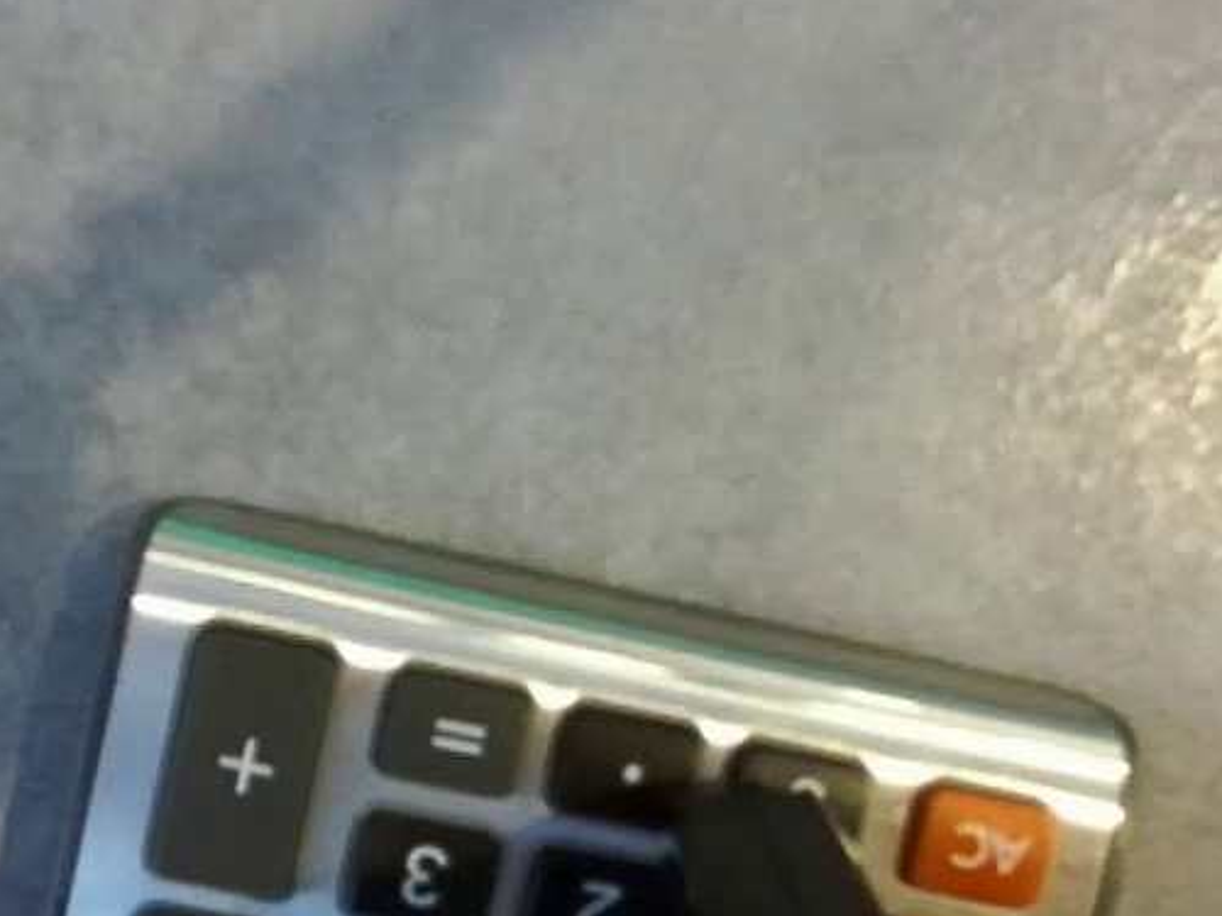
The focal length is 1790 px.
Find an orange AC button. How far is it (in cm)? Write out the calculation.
Pixel: (976, 848)
Opposite edges: (904, 830), (1055, 860)
Size in pixels = √((1055 − 904)² + (860 − 830)²) = 154 px
Real size ≈ 1.6 cm
Depth = focal length × real size ÷ size in pixels = 1790 × 1.6 ÷ 154 = 18.6 cm
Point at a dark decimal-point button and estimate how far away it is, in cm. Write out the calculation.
Pixel: (629, 765)
Opposite edges: (554, 752), (693, 779)
Size in pixels = √((693 − 554)² + (779 − 752)²) = 142 px
Real size ≈ 1.4 cm
Depth = focal length × real size ÷ size in pixels = 1790 × 1.4 ÷ 142 = 17.6 cm
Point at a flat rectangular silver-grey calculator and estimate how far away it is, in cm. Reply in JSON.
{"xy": [512, 826], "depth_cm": 17.5}
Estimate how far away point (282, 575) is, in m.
0.170
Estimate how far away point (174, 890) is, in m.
0.173
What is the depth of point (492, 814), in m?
0.174
